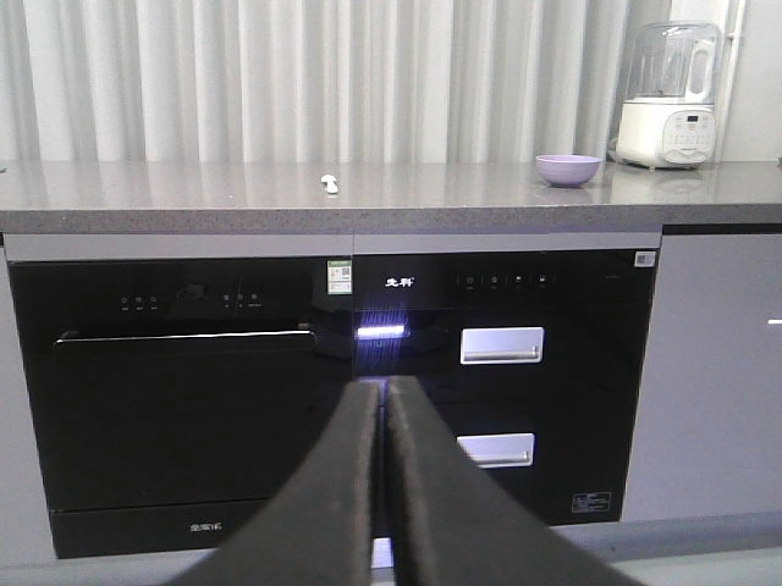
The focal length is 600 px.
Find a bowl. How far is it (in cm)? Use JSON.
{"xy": [560, 170], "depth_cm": 124.9}
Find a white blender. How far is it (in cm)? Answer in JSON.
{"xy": [666, 127], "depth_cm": 150.3}
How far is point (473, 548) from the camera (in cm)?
6.4
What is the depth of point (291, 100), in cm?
161.9
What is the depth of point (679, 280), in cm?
114.4
